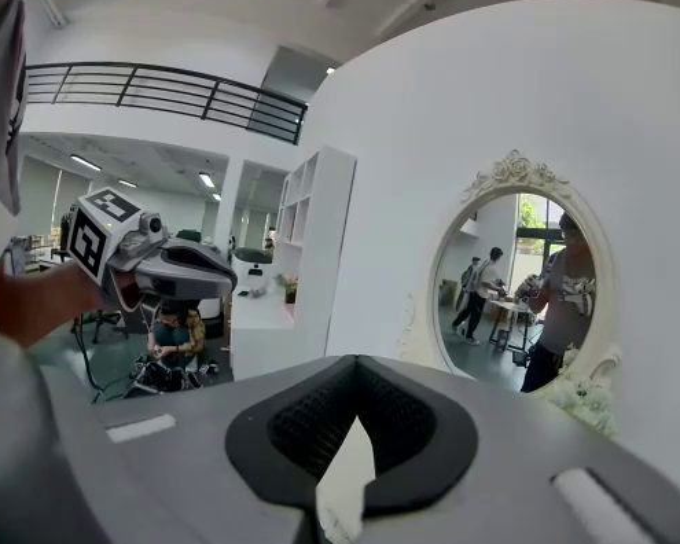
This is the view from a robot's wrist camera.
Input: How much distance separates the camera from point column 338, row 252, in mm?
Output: About 1372 millimetres from the camera.
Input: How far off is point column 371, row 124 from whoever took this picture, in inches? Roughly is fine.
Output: Estimated at 44 inches.
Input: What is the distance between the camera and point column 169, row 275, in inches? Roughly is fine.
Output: The camera is 8 inches from point column 169, row 275.
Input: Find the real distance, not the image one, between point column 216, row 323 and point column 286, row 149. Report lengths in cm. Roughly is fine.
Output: About 281 centimetres apart.
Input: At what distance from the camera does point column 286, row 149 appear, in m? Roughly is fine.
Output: About 3.05 metres.
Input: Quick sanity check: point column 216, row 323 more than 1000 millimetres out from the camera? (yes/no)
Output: yes
